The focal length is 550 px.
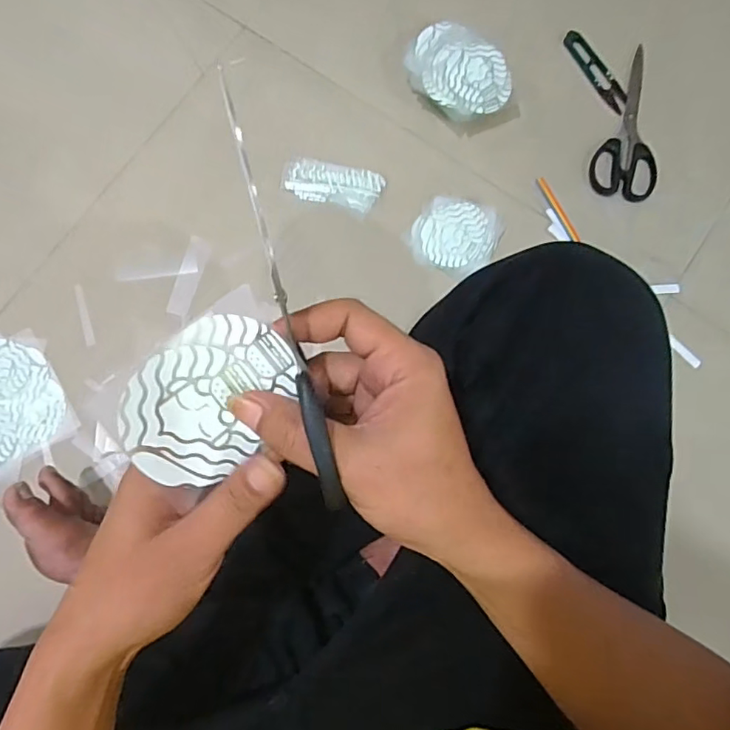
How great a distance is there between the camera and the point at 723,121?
0.668 m

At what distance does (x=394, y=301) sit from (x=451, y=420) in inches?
12.97

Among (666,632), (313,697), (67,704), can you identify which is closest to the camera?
(67,704)

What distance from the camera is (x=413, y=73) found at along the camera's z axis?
2.032ft

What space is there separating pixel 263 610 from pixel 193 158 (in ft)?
1.568

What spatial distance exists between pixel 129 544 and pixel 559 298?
0.884 feet

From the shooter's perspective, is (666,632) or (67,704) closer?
(67,704)

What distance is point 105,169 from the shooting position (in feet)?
2.040

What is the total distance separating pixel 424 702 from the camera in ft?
1.207

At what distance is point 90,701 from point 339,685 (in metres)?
0.168

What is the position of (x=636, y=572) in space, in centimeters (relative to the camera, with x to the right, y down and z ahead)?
(18.6, 14.3, 37.7)

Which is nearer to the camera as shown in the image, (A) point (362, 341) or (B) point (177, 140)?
(A) point (362, 341)

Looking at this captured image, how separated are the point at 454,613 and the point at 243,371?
233mm

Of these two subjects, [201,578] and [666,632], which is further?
[666,632]

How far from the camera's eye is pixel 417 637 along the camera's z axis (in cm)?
38.0

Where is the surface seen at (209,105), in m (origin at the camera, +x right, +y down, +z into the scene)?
(-0.179, -0.299, 0.632)

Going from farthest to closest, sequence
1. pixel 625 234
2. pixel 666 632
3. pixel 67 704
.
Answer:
pixel 625 234 > pixel 666 632 > pixel 67 704

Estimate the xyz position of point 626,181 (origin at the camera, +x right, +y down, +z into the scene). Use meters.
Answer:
(0.301, -0.212, 0.633)

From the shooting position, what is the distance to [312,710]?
0.368 meters

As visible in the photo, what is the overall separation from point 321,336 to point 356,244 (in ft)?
1.186

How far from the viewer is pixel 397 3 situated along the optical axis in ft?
2.222

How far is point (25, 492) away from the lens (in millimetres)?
481

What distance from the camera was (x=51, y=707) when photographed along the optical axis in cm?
24.8
